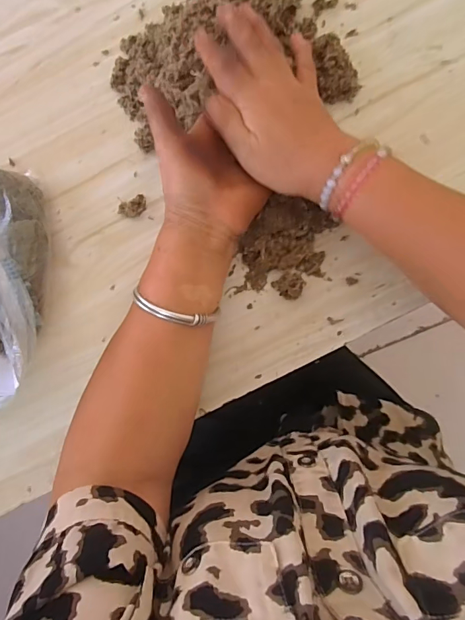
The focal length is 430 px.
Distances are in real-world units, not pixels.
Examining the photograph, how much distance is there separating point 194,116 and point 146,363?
0.209 meters

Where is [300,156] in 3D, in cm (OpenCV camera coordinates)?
(4.5, -11.1, 32.9)

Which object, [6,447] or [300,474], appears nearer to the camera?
[300,474]

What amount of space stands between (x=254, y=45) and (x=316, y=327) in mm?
231

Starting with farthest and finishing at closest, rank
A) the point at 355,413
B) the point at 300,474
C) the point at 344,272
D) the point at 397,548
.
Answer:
the point at 355,413
the point at 344,272
the point at 300,474
the point at 397,548

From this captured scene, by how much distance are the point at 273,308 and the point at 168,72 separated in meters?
0.220

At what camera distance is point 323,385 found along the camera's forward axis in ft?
1.748

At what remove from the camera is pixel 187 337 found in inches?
12.65

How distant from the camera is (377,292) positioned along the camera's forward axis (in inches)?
15.54

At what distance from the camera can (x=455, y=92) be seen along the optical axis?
0.417m

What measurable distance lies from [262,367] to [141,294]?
12.7cm

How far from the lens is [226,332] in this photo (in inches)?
14.96

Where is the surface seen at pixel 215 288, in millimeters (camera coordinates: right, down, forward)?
(-17, -16, 345)

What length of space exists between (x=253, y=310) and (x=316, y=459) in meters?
0.133

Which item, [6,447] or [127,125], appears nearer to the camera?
[6,447]

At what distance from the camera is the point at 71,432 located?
305 millimetres

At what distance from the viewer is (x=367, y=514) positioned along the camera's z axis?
0.254m

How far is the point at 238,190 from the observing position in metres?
0.350

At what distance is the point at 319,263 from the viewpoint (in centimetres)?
39.2

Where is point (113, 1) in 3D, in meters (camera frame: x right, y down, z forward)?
(-0.118, -0.297, 0.412)

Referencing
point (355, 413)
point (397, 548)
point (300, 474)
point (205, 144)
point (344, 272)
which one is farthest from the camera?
point (355, 413)

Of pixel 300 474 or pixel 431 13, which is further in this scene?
pixel 431 13

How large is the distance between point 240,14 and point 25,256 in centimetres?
26.2
